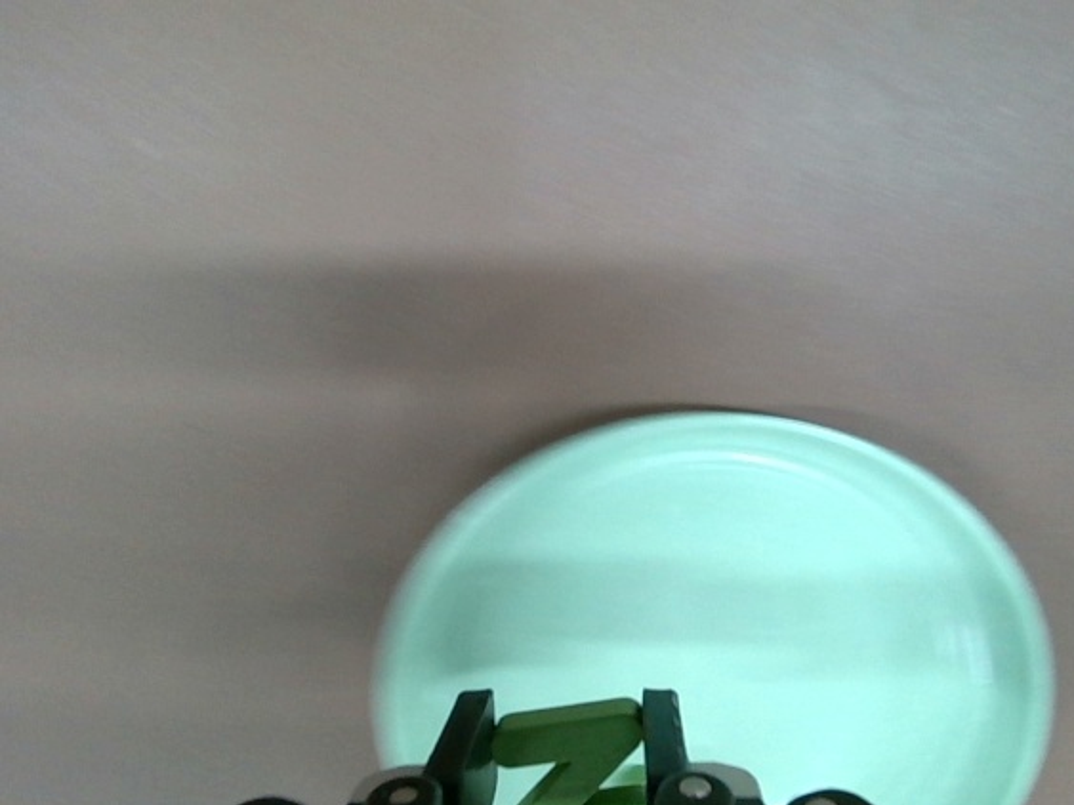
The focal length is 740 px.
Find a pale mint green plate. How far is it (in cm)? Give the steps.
Location: (842, 624)
Endpoints: (418, 561), (1051, 674)
Size in the image = sqrt((1051 - 418)**2 + (674 - 561)**2) = 643 px
Physical size ~ 18.2 cm
Depth = focal length * physical size / size in the image = 740 * 18.2 / 643 = 20.9 cm
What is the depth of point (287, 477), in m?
0.23
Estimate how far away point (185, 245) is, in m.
0.21
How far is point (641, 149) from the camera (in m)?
0.20
